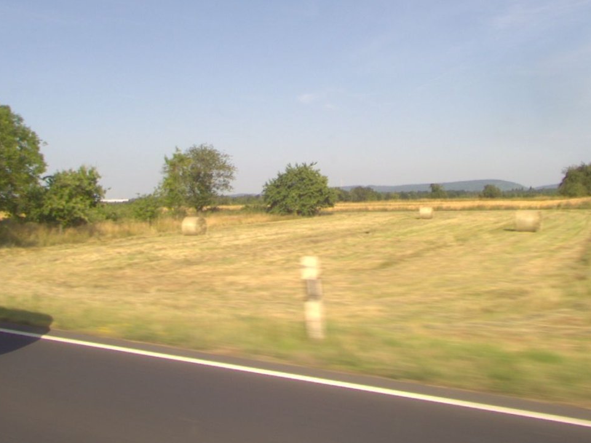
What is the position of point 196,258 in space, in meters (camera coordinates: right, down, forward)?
(-4.20, 1.52, 25.54)

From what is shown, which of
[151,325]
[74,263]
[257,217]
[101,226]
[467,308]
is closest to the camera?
[151,325]

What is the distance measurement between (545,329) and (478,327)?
3.22ft

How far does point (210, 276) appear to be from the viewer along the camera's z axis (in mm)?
19219

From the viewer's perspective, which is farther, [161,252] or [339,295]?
[161,252]

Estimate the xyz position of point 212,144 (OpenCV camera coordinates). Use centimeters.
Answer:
(-1016, -909, 7321)

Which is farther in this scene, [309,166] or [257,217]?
[309,166]

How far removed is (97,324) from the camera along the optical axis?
7.99 meters

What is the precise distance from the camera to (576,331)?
929 cm

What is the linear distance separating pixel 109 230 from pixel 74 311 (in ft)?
113

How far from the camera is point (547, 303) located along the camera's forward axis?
1192 centimetres

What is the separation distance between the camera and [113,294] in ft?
50.2

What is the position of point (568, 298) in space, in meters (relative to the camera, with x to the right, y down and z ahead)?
(5.56, 1.50, 12.45)

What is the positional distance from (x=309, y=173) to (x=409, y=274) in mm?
60107

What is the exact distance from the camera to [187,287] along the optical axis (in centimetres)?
1630

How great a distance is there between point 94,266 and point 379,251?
1207cm

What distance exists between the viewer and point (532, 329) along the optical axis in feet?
31.6

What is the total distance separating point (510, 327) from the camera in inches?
384

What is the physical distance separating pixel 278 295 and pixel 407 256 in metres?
10.2

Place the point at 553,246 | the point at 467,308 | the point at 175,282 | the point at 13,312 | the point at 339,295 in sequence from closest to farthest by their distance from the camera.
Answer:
1. the point at 13,312
2. the point at 467,308
3. the point at 339,295
4. the point at 175,282
5. the point at 553,246

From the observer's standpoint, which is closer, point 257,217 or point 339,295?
point 339,295

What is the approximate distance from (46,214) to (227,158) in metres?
32.0

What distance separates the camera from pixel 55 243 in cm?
3619
